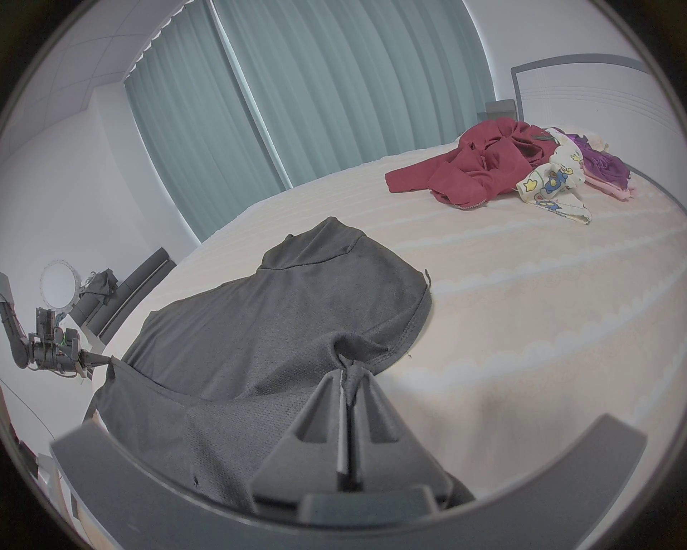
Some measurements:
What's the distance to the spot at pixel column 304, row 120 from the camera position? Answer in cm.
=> 115.8
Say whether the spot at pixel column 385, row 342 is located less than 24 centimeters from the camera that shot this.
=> Yes.
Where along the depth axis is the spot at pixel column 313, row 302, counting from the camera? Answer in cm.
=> 19.1
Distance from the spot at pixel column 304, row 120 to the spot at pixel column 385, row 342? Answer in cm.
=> 163.9
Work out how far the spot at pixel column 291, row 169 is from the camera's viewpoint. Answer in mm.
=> 1427
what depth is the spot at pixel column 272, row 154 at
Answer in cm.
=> 135.0
